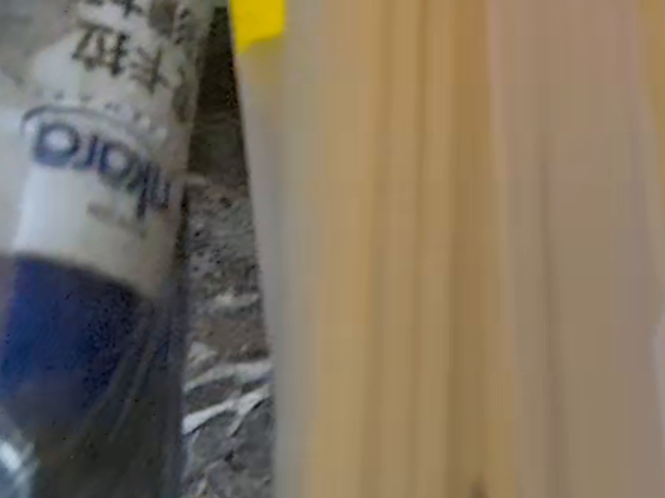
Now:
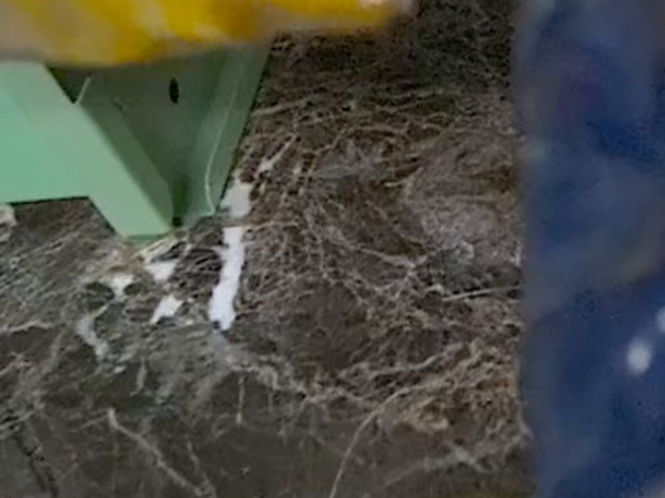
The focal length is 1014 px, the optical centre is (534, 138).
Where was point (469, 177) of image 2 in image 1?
hidden
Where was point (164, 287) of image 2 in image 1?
out of view
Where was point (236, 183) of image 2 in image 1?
out of view
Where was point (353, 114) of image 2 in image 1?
out of view
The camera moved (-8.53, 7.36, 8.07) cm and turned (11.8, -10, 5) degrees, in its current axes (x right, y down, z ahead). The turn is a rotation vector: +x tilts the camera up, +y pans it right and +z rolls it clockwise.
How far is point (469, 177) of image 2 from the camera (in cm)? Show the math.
Same point in image 1: hidden, so can't triangulate
Depth by eye ≈ 23.4 cm
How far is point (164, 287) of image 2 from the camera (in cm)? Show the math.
Same point in image 1: out of view, so can't triangulate
Depth by eye ≈ 23.2 cm
